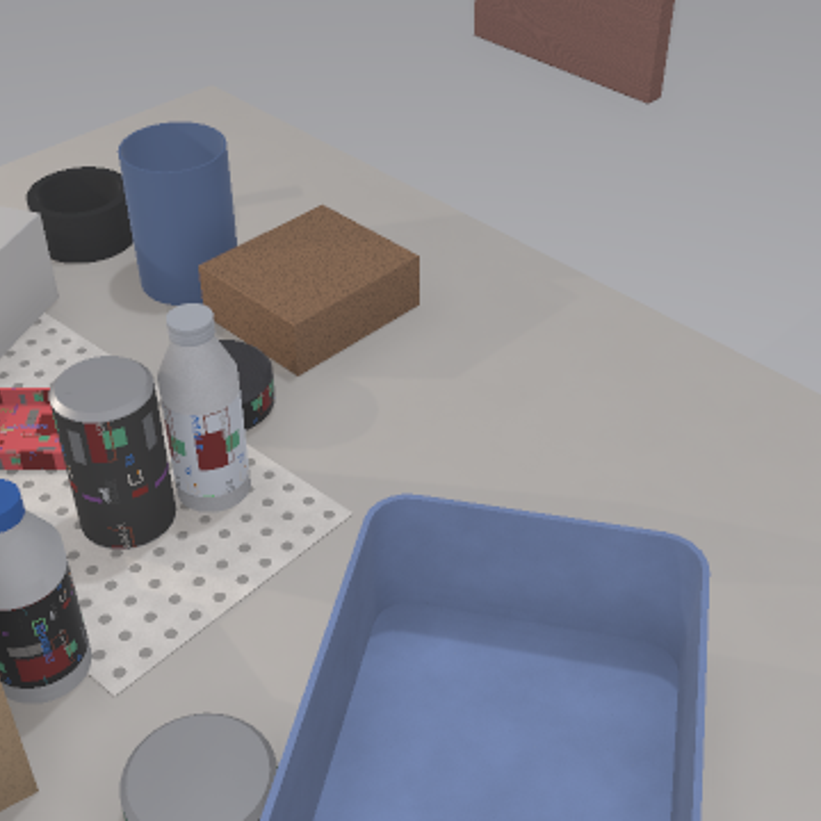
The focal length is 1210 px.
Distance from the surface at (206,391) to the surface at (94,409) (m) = 0.074
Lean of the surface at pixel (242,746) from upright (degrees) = 90
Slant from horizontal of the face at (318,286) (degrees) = 0
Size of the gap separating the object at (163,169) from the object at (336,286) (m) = 0.012
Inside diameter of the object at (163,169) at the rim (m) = 0.084
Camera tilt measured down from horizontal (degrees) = 40
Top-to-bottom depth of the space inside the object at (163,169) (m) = 0.121
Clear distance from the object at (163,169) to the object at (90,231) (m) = 0.036
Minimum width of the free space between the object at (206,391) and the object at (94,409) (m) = 0.005
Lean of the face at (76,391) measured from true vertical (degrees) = 90
